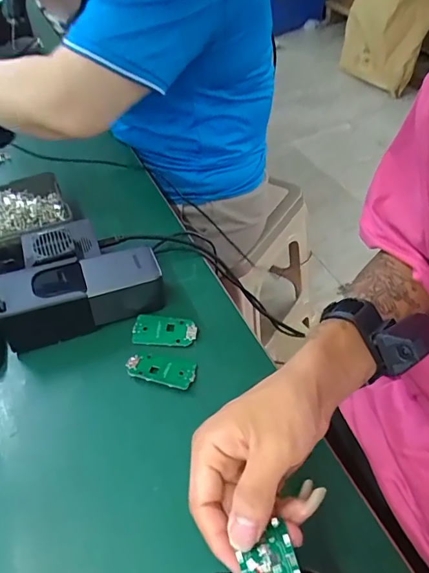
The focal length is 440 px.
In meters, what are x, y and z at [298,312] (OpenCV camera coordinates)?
(0.230, 0.072, 1.219)

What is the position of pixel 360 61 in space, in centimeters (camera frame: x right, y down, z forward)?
(73.2, -112.3, 221.7)

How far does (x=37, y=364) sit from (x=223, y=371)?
180mm

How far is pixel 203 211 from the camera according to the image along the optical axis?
0.763 metres

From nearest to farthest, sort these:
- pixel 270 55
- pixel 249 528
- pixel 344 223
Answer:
pixel 249 528
pixel 270 55
pixel 344 223

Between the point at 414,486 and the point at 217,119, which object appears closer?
the point at 414,486

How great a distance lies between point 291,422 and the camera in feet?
0.892

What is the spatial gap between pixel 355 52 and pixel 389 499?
2.337 metres

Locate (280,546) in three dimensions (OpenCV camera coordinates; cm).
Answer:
(3.7, 14.5, 24.8)

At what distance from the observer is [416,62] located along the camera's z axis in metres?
2.152

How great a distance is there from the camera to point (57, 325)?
0.428m

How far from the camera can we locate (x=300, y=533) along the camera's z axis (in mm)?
258

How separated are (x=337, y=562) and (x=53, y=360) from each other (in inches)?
11.78

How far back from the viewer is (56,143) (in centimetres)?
58.9

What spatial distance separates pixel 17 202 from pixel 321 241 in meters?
1.308

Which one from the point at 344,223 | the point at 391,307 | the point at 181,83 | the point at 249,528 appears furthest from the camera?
the point at 344,223

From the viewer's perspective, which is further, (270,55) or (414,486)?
(270,55)

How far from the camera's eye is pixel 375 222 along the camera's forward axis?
435 millimetres

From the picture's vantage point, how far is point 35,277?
0.431 metres

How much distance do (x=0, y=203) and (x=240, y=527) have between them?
45.6cm

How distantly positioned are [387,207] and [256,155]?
371 millimetres

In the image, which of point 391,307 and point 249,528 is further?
point 391,307

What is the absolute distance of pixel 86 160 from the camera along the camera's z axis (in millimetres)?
645
